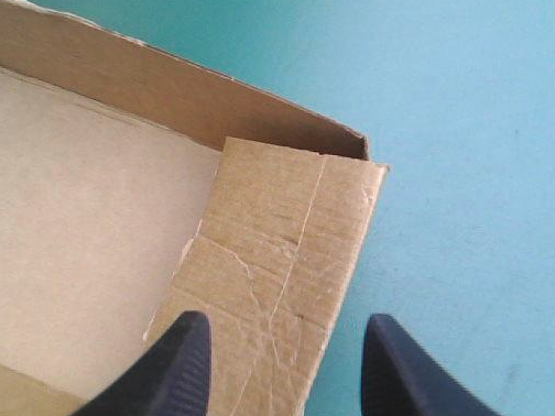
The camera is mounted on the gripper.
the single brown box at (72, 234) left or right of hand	left
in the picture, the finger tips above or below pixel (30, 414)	above
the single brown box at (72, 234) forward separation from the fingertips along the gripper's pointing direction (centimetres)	20.7
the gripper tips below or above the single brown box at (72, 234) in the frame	below
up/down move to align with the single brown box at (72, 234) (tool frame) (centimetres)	6.1 down
